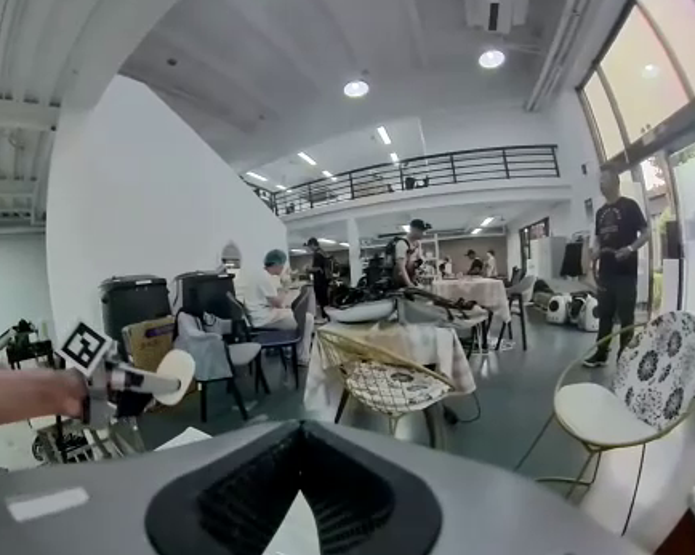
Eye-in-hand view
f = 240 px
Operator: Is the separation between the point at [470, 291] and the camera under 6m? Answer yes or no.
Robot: Yes.
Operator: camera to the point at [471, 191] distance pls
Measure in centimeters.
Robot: The point at [471, 191] sits about 523cm away.
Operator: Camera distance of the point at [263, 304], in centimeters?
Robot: The depth is 214cm.
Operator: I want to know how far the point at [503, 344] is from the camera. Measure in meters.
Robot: Roughly 2.58m.
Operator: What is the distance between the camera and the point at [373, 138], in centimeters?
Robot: 653cm from the camera.
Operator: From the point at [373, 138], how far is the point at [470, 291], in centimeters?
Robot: Around 581cm.
